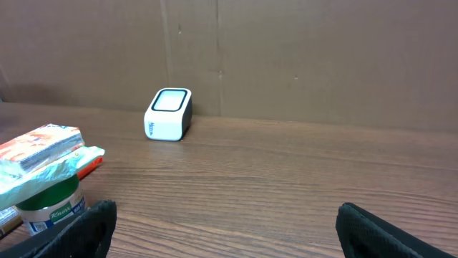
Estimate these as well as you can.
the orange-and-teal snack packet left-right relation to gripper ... Left.
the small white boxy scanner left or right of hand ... Left.
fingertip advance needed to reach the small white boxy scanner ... 40.9 centimetres.
